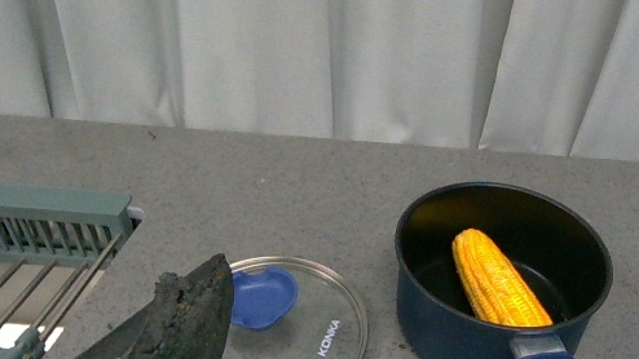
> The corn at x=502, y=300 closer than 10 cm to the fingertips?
No.
